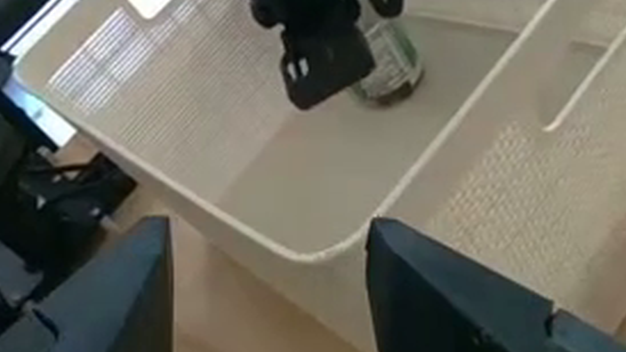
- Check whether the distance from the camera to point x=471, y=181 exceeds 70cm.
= No.
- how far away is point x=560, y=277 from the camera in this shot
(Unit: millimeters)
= 358
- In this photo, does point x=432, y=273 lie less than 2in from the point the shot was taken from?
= No.
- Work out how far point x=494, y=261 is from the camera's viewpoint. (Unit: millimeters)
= 315
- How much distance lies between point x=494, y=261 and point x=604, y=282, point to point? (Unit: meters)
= 0.104
